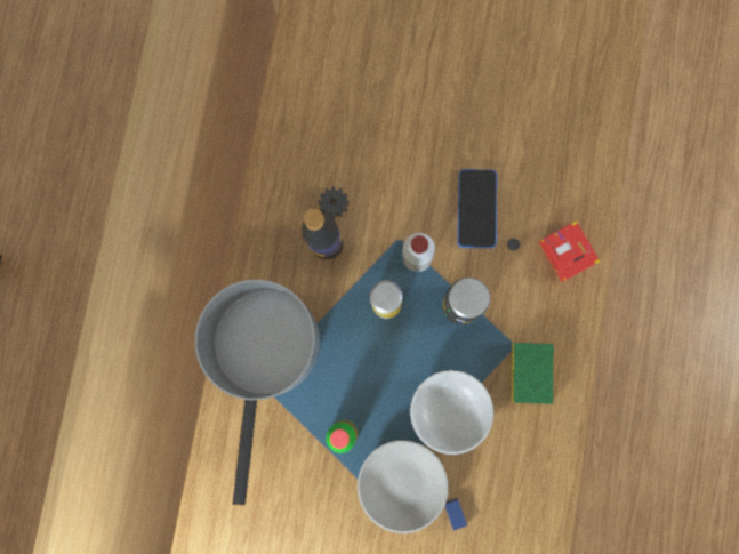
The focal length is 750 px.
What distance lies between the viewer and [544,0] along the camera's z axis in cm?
141.5

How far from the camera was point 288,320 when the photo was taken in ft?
4.43

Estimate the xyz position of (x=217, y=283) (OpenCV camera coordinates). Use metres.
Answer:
(-0.365, 0.017, 1.789)

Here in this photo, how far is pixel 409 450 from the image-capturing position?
130.0cm

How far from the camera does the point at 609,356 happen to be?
2176 millimetres

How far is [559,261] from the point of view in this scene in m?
1.32

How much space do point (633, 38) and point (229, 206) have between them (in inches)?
37.29

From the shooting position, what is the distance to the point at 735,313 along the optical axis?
2179 millimetres

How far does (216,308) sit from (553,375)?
1.961ft

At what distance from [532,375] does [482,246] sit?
0.807 feet

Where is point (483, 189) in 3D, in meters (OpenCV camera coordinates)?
(0.208, -0.160, 1.365)

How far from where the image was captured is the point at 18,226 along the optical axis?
7.499 ft

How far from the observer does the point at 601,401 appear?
2161 mm

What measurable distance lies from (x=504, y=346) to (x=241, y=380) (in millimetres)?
475

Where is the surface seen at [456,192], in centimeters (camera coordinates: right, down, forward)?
(15.9, -15.5, 137.4)

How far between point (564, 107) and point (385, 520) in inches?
31.92

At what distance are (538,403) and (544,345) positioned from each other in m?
0.10

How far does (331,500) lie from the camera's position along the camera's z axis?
1.31 metres
